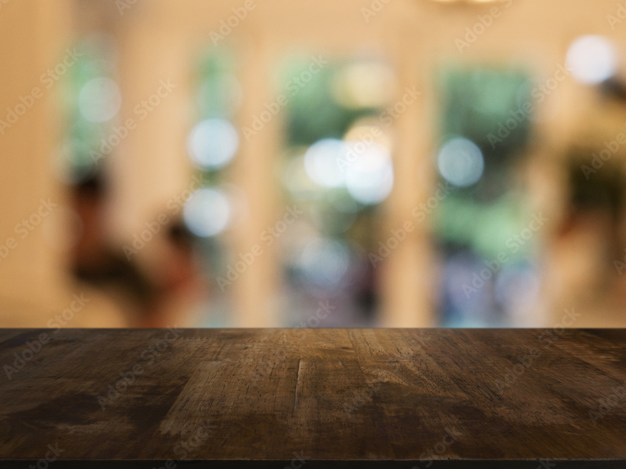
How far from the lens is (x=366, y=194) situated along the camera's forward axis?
14.3 feet

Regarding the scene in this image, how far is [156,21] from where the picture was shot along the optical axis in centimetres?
423

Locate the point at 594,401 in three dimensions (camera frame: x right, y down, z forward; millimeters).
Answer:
(324, 192, 765)

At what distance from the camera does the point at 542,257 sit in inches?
172

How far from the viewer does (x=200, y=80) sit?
14.2 ft

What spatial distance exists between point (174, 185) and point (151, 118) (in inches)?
17.6

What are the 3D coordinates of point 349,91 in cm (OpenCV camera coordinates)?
(24, -92, 432)

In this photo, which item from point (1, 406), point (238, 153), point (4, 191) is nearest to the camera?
point (1, 406)

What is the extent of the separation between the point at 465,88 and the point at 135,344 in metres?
3.65

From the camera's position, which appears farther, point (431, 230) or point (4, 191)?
point (431, 230)

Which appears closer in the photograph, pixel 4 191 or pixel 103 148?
pixel 4 191

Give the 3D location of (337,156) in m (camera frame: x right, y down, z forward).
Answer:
(0.16, -0.51, 4.36)

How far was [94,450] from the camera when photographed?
0.62m

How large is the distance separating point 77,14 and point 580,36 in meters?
3.23

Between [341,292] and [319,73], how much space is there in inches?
56.4

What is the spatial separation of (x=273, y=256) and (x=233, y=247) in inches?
10.3

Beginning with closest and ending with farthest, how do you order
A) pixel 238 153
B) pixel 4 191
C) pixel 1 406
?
pixel 1 406, pixel 4 191, pixel 238 153

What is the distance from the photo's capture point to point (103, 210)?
173 inches

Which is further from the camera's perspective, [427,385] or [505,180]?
[505,180]

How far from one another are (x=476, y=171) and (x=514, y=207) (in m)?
0.34

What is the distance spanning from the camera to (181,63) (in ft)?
14.1

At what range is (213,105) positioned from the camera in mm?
4315

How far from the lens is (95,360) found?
97 centimetres
